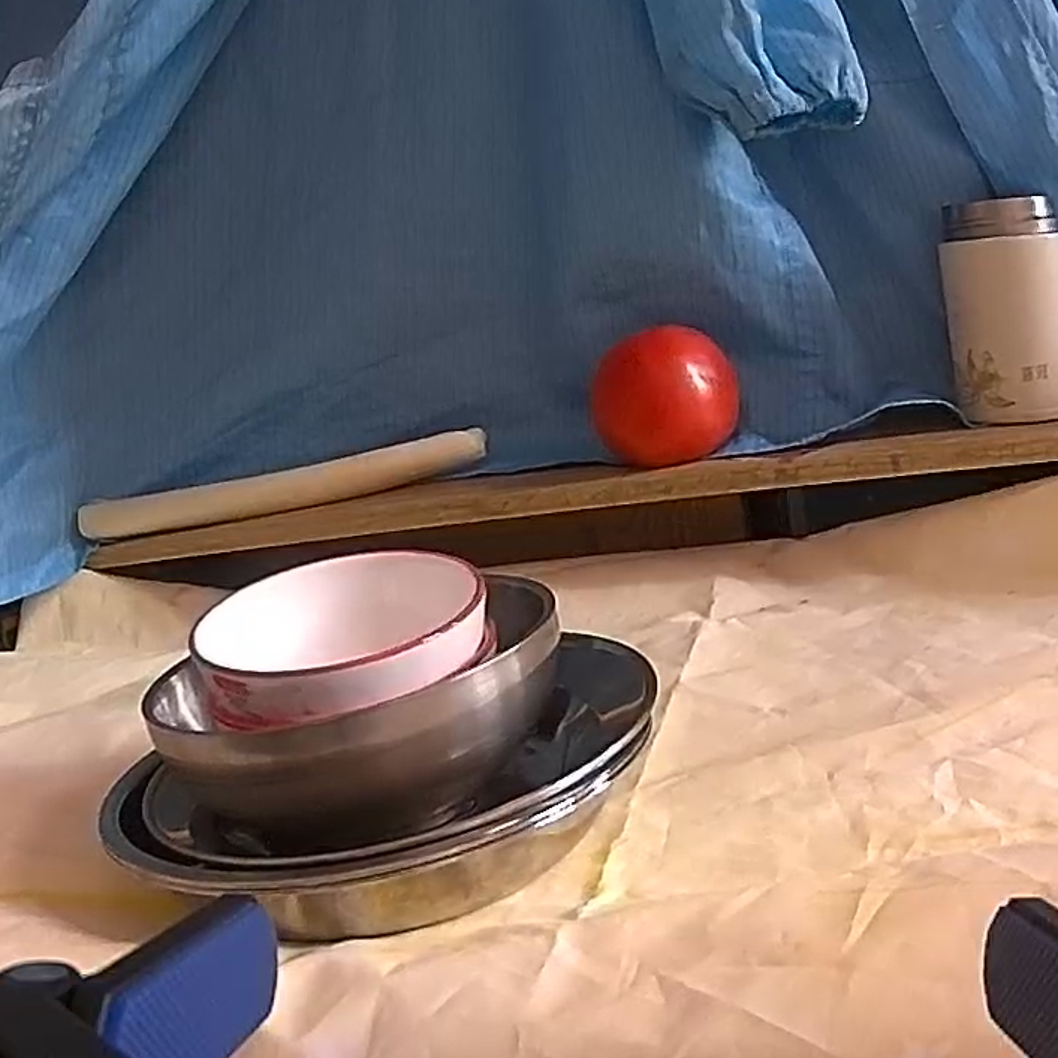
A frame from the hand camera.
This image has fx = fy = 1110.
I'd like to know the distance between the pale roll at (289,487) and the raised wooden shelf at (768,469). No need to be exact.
10 inches
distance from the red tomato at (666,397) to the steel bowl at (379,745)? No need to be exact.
11 inches
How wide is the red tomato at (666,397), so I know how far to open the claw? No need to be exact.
3 inches
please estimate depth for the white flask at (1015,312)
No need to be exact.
19 inches
